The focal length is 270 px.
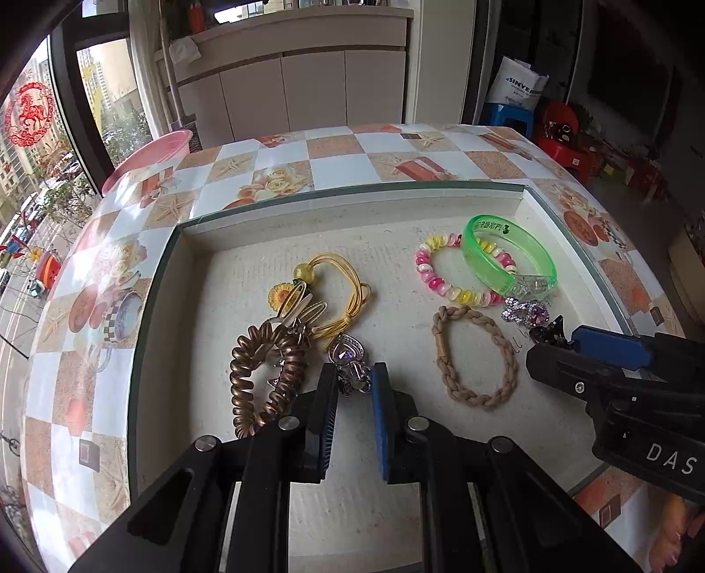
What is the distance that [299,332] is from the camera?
0.138m

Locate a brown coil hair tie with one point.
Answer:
(265, 375)

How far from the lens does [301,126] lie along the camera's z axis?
1141 millimetres

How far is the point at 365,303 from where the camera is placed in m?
0.158

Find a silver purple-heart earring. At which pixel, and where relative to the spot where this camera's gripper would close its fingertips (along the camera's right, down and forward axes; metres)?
[348, 357], offset (-0.003, -0.006, 0.007)

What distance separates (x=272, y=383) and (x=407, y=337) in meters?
0.075

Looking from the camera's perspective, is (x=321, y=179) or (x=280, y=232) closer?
(x=280, y=232)

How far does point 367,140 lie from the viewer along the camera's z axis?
30.2 cm

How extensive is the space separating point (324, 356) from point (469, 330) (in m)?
0.083

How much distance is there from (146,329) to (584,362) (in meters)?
0.220

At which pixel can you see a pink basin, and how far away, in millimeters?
(150, 157), 736 millimeters

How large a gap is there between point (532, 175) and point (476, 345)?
27.1 cm

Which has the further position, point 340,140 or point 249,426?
point 340,140

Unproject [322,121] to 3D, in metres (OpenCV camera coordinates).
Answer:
(-0.167, -0.904, 1.143)

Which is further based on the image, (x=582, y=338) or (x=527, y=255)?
(x=527, y=255)

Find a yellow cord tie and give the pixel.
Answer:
(339, 291)

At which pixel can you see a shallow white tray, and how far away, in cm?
[441,196], 19.0 cm

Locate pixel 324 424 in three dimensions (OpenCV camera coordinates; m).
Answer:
(-0.010, 0.039, 0.081)

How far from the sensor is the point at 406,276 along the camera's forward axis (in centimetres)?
17.1

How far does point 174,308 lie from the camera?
5.85 inches

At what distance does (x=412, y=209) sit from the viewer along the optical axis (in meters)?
0.196

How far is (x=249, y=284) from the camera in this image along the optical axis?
172mm
